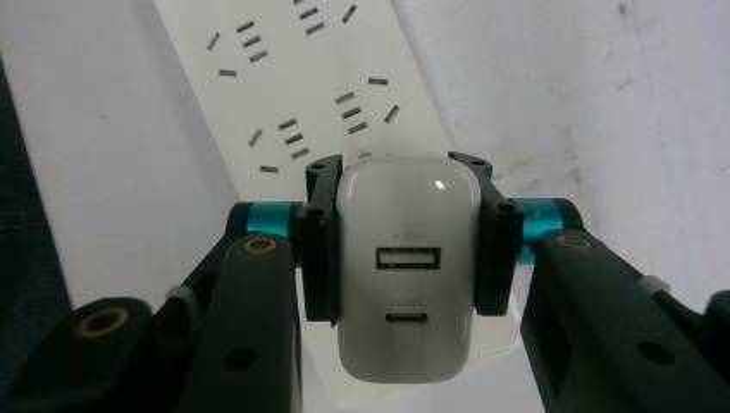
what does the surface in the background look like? it's a pale, whitish surface with some dark smudges on it.
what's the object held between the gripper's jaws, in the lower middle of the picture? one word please charger
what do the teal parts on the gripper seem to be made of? they look like shiny, coloured metal.
depth of the point at <603, 188>
(in millimetres) Answer in JSON. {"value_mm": 169}
Estimate the real-world distance between the point at <188, 143> and the white USB charger seen at <408, 277>. (in millimetres) Answer in JSON. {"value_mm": 145}
Need depth of the point at <83, 174> from the camera. (in millimetres) Answer in JSON. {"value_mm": 191}
Farther one, the white USB charger seen at <408, 277> or the point at <722, 217>? Answer in JSON. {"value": "point at <722, 217>"}
